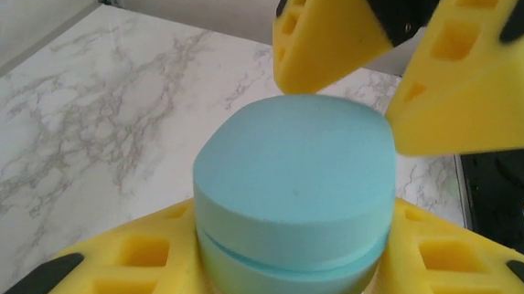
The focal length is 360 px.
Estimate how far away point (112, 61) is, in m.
0.61
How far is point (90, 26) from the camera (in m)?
0.67
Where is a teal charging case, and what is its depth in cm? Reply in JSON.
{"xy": [294, 178], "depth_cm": 6.5}
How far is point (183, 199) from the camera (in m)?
0.44
